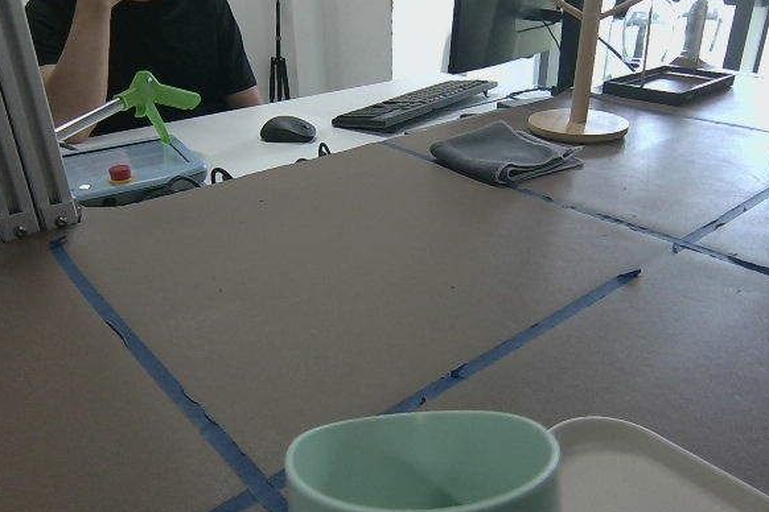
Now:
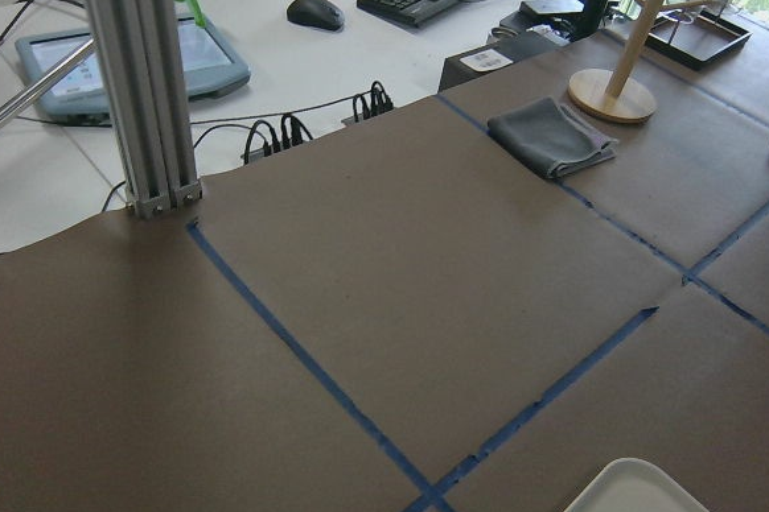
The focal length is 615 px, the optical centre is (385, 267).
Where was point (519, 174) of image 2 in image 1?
[464, 184]
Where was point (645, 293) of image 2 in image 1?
[622, 262]
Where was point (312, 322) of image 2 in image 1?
[164, 314]
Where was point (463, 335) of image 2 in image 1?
[363, 314]
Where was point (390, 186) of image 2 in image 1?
[307, 203]
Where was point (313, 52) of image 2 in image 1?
[280, 156]
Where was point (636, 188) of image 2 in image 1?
[608, 183]
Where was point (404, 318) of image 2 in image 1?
[289, 304]
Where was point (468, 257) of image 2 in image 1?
[387, 249]
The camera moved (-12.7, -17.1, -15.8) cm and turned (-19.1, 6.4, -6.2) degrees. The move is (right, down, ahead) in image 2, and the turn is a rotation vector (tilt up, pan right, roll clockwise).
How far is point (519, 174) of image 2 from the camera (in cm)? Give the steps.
In image 1: (464, 184)
Lens distortion: small
Without the rotation = (464, 184) rotated by (19.1, -6.4, 6.2) degrees = (420, -35)
Parallax in y = -35 - 174 = -209 px
Pixels from centre = -35 - 267 = -302 px
Depth = (focal length · move down - pixels from centre · move ahead) / parallax = (615 · (-17.1) - (-302) · (-15.8)) / (-209) = (-10516.5 - 4771.6) / (-209) = -15288.1 / (-209) = 73.1 cm
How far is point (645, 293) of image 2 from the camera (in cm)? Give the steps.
In image 1: (622, 262)
Lens distortion: small
Without the rotation = (622, 262) rotated by (19.1, -6.4, 6.2) degrees = (566, 76)
Parallax in y = 76 - 293 = -217 px
Pixels from centre = 76 - 267 = -191 px
Depth = (focal length · move down - pixels from centre · move ahead) / parallax = (615 · (-17.1) - (-191) · (-15.8)) / (-217) = (-10516.5 - 3017.8) / (-217) = -13534.3 / (-217) = 62.4 cm
